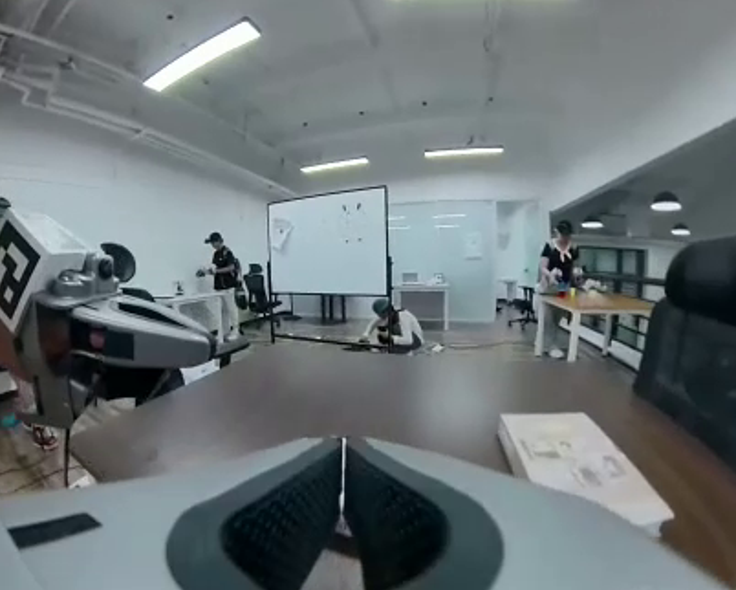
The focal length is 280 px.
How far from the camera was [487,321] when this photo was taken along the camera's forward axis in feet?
16.61

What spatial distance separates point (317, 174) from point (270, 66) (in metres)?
2.79

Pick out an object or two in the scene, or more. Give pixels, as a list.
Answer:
- box (584,466)

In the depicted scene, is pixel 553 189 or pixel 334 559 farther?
pixel 553 189

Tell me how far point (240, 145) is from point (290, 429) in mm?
5318

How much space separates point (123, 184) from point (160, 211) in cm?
62.9

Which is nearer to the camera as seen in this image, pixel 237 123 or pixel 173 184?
pixel 173 184

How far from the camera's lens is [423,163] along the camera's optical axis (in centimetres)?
509.9

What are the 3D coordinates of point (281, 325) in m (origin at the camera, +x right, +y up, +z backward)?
(-1.631, -0.568, -4.998)

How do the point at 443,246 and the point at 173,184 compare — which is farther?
the point at 443,246

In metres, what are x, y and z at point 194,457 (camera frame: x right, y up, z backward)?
(-0.284, -0.270, -0.365)

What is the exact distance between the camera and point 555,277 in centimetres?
288.5

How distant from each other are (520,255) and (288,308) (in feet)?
16.11

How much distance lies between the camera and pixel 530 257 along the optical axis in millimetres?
5014

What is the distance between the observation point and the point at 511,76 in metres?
3.08

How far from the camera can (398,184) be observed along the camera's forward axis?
5251mm

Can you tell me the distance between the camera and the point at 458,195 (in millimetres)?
5003

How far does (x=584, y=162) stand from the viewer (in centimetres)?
317.3
